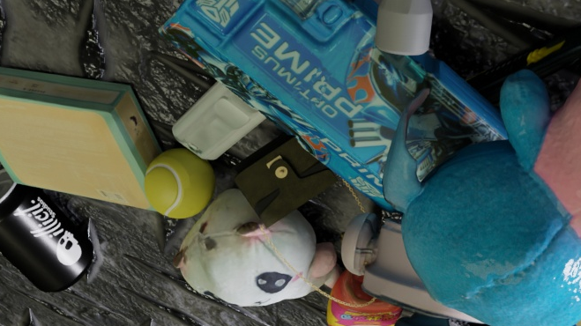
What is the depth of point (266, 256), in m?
0.72
